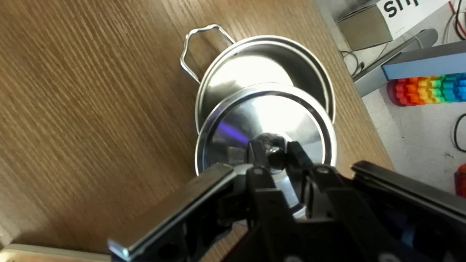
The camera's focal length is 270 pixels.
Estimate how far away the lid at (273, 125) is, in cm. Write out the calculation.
Physical size ≈ 8.9 cm
Opposite edges: (200, 130), (331, 122)
Apparent size = √((331 - 200)² + (130 - 122)²) = 131 px
Depth = focal length × physical size / apparent size = 270 × 8.9 / 131 = 18.3 cm
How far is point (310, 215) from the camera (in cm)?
13.1
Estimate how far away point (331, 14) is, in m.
1.035
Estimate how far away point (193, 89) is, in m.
0.203
